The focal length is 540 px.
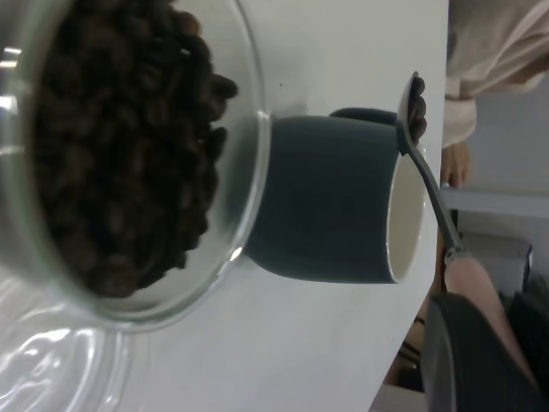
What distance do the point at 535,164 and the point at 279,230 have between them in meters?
1.57

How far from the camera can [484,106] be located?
164.6 cm

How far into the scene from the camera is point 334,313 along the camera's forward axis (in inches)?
18.45

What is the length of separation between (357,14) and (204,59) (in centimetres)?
33.5

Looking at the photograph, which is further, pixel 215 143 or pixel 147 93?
pixel 215 143

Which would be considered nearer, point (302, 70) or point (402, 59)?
point (302, 70)

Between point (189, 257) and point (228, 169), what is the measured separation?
3.0cm

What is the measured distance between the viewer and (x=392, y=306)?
0.66 meters

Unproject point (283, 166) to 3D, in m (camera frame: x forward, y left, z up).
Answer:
(0.278, -0.005, 0.020)

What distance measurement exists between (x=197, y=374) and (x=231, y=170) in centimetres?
16.5

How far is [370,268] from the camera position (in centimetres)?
26.4

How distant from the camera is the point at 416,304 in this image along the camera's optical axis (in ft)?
2.56

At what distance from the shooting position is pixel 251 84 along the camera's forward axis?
165 mm

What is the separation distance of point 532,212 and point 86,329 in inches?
67.08

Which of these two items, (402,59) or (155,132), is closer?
(155,132)

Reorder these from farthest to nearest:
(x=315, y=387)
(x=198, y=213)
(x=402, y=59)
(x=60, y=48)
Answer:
(x=402, y=59) → (x=315, y=387) → (x=198, y=213) → (x=60, y=48)

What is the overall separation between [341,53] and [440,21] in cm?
37.5

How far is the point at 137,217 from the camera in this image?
124 millimetres

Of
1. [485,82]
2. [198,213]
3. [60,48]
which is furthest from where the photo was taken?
[485,82]

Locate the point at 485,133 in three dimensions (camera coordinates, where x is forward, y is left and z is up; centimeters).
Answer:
(167.7, -65.0, 22.2)

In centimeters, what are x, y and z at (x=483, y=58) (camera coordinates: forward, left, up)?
(95.2, -36.3, 25.7)

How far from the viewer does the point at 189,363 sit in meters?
0.28

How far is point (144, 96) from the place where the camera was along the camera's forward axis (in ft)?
0.41
